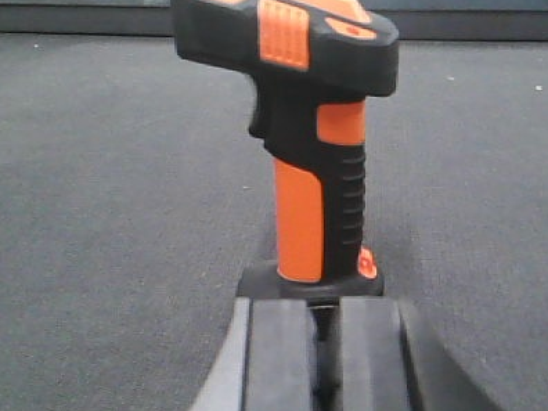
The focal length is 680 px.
> How far is the black-and-orange handheld scanner gun at pixel (x=314, y=118) from where the picture was taken?
306 millimetres.
> If I'm looking through this camera, how far away is the spot at (x=415, y=116)?
645 millimetres.
> From the camera, how far is the spot at (x=349, y=259)?
342 millimetres.
> Give me the depth of the spot at (x=447, y=321).
365 millimetres.
> Depth check: is the spot at (x=180, y=278) in front of the spot at (x=415, y=367) from the camera's point of view? Reply YES or NO.
NO.
> Quick one: depth of the spot at (x=14, y=288)?
412 millimetres.
> How far is the spot at (x=94, y=294) from me, looking through this camera?
402 millimetres.
> need distance the black-and-orange handheld scanner gun at pixel (x=314, y=118) to the spot at (x=415, y=116)
363 millimetres.
